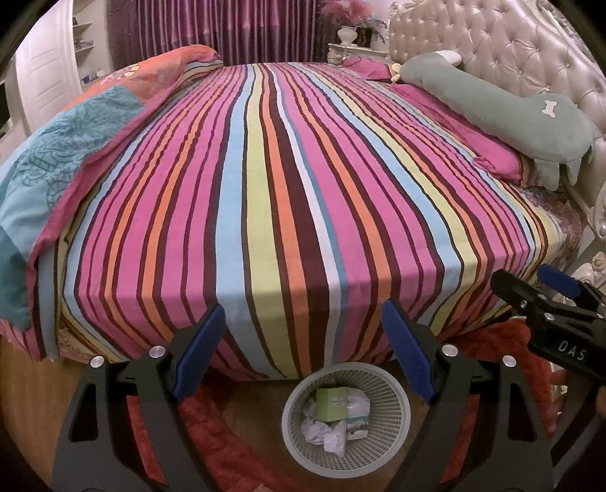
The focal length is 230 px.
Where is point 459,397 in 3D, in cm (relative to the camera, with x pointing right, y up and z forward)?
(4.7, -4.6, 4.7)

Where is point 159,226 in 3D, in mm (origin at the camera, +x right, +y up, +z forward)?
(-191, 27, 268)

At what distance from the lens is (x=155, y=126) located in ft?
1.557

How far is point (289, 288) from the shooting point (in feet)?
0.775

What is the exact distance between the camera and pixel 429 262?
258 millimetres

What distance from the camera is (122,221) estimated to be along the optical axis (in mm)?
269

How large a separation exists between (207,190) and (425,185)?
34.5 cm

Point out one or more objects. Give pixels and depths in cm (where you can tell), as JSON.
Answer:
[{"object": "bed", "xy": [288, 181], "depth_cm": 32.4}, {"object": "wastebasket", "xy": [402, 435]}, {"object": "pale green carton", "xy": [333, 403], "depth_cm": 43.8}, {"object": "green plush pillow", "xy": [504, 113]}]

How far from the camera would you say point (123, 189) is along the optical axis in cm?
31.7

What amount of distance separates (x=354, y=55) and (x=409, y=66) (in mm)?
652

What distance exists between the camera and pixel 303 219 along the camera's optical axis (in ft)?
0.913

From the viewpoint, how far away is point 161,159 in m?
0.368

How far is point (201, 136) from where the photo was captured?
1.386 ft

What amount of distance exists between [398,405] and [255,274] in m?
0.405

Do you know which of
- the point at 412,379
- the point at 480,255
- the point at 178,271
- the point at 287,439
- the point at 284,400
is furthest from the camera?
the point at 284,400

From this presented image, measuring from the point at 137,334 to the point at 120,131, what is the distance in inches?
18.98

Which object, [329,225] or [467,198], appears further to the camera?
[467,198]

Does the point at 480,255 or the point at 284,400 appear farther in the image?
the point at 284,400
